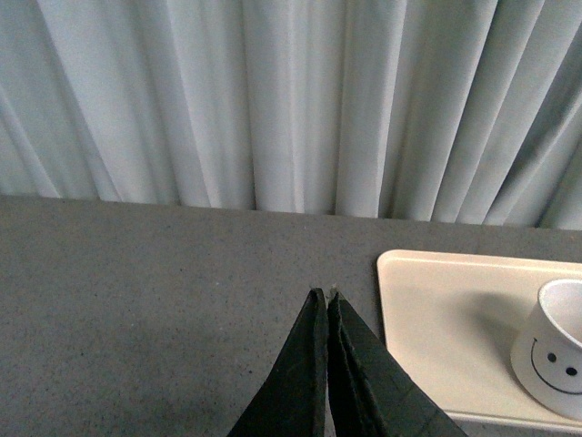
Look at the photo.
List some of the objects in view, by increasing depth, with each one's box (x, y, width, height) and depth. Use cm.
white smiley face mug: [511, 279, 71, 142]; 29.8 cm
beige rectangular tray: [377, 250, 205, 184]; 40.5 cm
white curtain: [0, 0, 582, 229]; 46.7 cm

